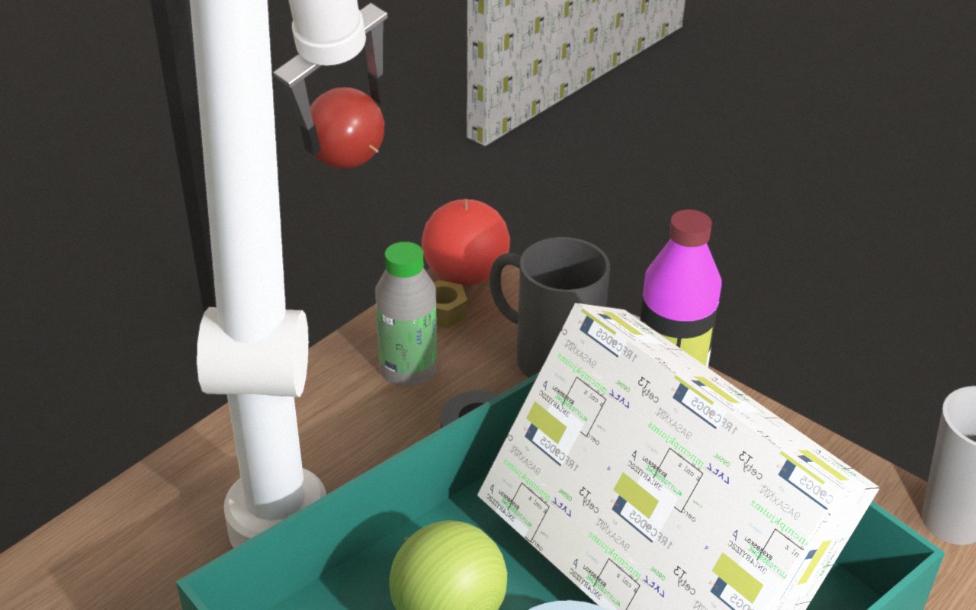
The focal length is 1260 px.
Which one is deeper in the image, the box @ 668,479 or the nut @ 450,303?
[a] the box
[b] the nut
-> [b]
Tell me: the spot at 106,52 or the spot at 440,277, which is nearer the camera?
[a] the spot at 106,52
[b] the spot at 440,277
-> [b]
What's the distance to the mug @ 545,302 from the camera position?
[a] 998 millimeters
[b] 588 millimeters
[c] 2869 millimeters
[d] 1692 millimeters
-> [a]
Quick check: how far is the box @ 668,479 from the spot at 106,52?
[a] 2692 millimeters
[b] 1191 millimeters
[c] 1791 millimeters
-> [a]
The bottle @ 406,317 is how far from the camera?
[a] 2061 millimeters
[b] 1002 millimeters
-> [b]
